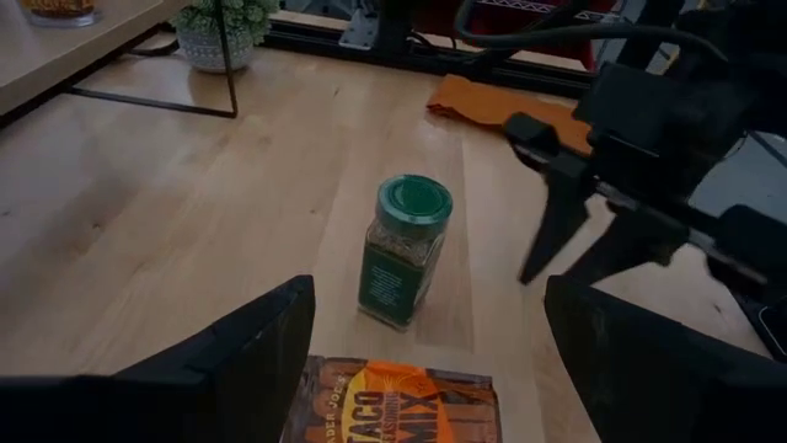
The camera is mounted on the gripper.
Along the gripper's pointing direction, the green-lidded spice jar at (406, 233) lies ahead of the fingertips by 11 centimeters.
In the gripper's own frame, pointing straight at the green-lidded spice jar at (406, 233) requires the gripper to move down.
